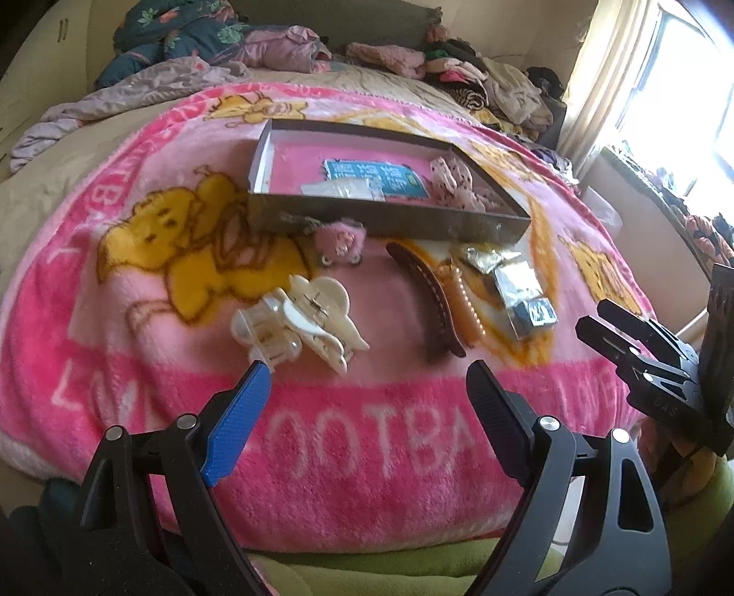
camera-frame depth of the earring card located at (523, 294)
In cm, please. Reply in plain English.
26.1 centimetres, roughly.

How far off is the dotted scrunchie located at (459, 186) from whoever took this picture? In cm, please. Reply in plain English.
Maybe 31.1 centimetres.

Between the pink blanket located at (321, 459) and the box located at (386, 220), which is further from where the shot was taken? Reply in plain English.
Probably the box.

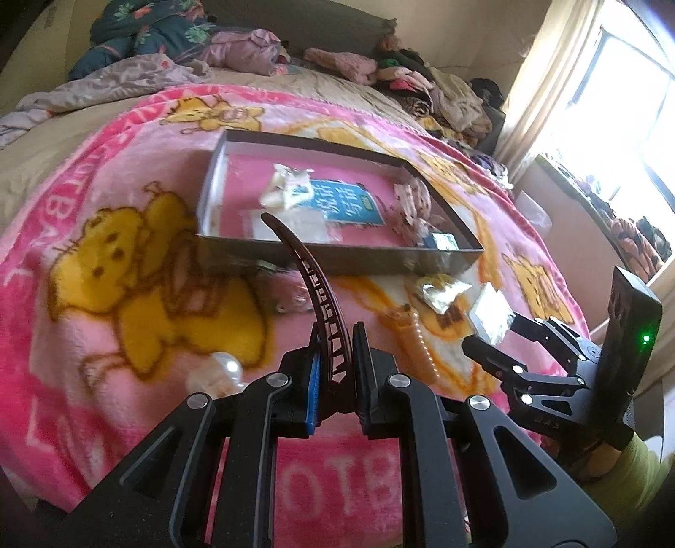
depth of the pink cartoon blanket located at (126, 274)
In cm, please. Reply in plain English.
15.8 centimetres, roughly.

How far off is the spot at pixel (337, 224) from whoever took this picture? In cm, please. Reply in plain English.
Maybe 28.2 centimetres.

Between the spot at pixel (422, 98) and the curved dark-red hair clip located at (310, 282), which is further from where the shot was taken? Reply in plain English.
Probably the spot at pixel (422, 98).

